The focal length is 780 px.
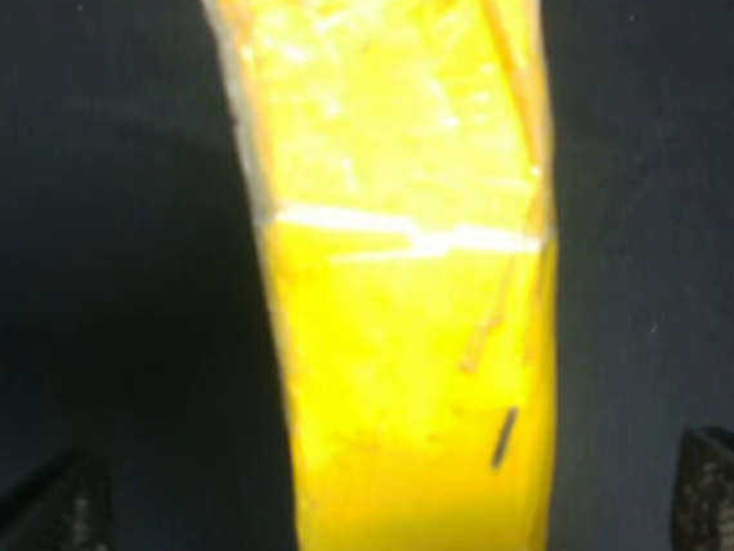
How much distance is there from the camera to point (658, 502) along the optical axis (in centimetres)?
35.4

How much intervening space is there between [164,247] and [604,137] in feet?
0.620

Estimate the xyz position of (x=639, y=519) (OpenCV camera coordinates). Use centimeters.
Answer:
(12.2, 10.9, 35.5)

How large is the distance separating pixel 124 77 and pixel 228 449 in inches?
6.36

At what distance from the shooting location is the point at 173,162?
322mm

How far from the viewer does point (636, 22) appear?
0.321 metres

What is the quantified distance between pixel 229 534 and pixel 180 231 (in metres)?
0.136

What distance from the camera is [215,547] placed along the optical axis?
0.350m

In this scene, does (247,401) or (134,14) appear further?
(247,401)

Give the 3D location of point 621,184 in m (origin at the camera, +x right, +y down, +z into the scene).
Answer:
(0.107, -0.038, 0.332)

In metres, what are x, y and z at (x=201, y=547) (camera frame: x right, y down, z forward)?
(-0.073, 0.121, 0.350)

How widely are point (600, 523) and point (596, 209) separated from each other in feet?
0.461

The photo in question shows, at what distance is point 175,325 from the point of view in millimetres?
333

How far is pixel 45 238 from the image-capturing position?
32.4 centimetres

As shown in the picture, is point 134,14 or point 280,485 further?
point 280,485

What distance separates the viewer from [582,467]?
35.0 cm

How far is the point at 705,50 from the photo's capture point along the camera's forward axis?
1.065ft

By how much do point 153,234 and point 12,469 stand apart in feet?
0.393

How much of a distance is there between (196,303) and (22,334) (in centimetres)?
7.3

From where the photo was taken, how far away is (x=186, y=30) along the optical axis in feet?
1.027
